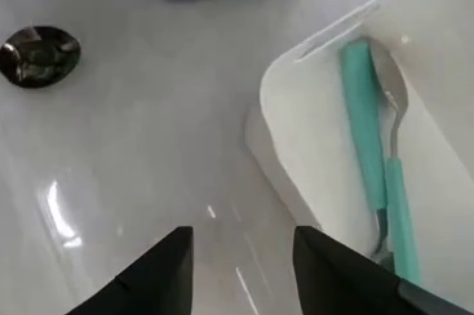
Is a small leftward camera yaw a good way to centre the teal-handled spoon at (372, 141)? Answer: no
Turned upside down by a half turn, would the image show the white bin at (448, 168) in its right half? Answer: no
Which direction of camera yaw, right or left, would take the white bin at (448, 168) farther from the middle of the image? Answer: left
